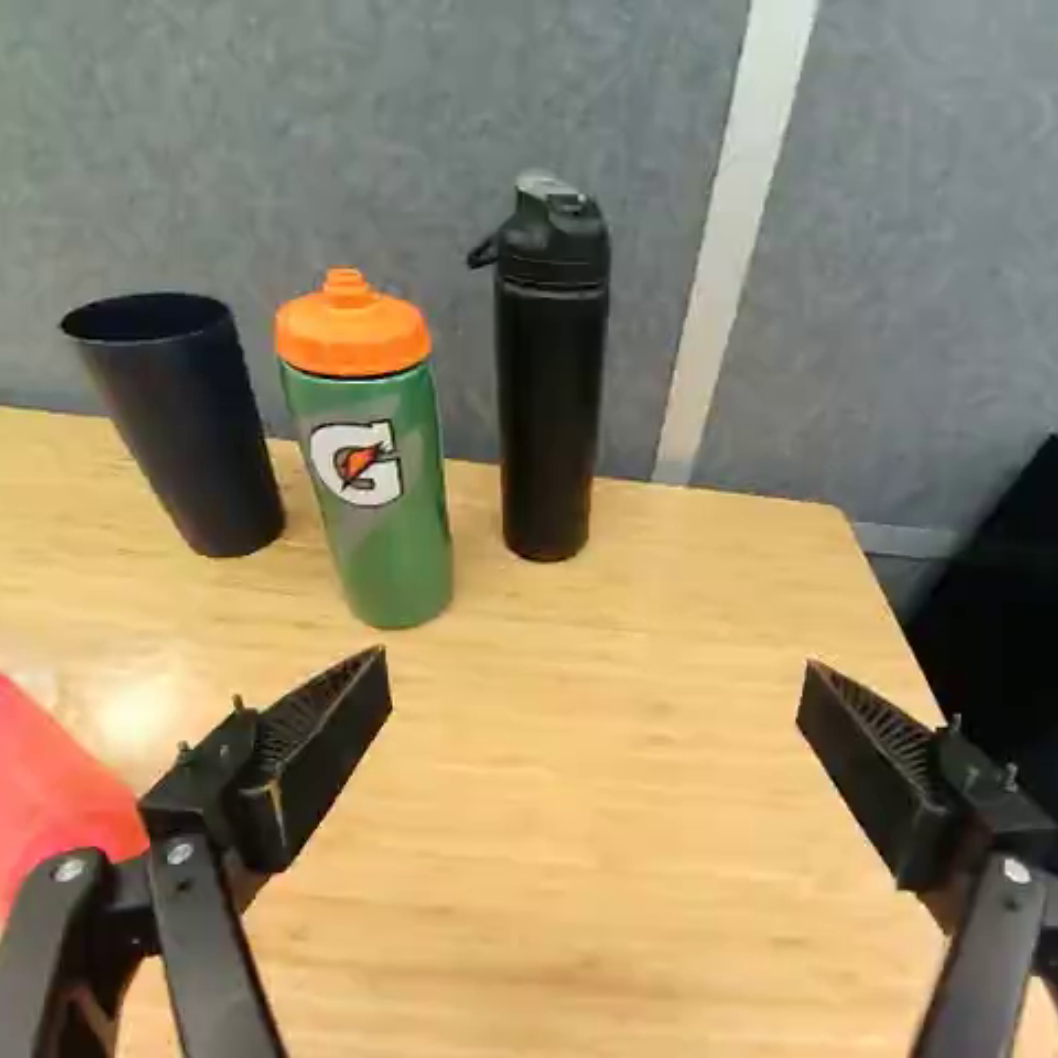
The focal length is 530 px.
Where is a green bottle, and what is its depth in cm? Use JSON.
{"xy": [397, 556], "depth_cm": 32.4}
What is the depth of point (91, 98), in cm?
37.1
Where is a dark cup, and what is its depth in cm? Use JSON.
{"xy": [206, 426], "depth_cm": 33.4}
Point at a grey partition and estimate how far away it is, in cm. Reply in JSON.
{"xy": [995, 245], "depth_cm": 40.7}
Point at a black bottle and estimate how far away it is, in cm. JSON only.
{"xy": [549, 395], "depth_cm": 33.7}
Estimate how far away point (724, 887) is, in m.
0.269
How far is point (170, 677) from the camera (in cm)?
32.4
